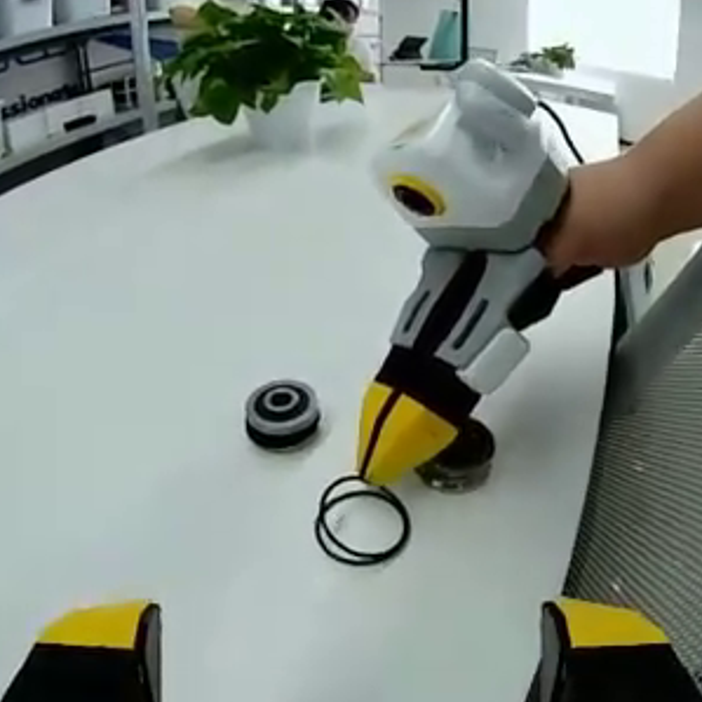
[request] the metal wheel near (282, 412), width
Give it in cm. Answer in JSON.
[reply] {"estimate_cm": 4.2}
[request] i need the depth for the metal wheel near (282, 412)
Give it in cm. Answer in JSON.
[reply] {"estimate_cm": 26.8}
